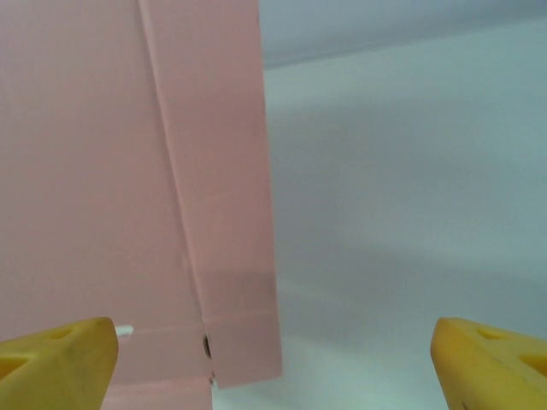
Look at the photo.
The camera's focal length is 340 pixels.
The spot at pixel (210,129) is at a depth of 4.0 in.
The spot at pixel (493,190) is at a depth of 10.6 in.
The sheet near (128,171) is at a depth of 4.2 in.
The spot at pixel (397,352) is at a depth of 9.0 in.
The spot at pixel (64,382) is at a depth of 2.8 in.
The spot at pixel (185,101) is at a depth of 3.8 in.
